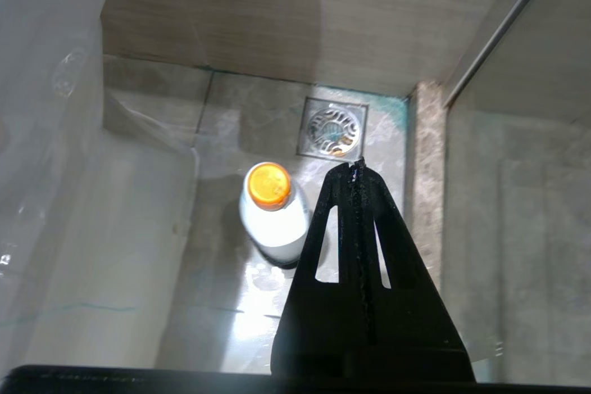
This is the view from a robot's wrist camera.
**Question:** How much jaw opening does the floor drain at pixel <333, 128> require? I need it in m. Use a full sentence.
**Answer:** The real-world width of the floor drain at pixel <333, 128> is close to 0.104m.

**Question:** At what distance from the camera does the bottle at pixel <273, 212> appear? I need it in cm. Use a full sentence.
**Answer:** Relative to the camera, the bottle at pixel <273, 212> sits at a depth of 27.6cm.

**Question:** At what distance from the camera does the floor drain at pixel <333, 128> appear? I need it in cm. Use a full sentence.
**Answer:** The estimated depth of the floor drain at pixel <333, 128> from the camera is 57.9cm.

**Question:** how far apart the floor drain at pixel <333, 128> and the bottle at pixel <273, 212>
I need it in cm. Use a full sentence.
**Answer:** As the crow flies, the floor drain at pixel <333, 128> to the bottle at pixel <273, 212> is 33.1cm.

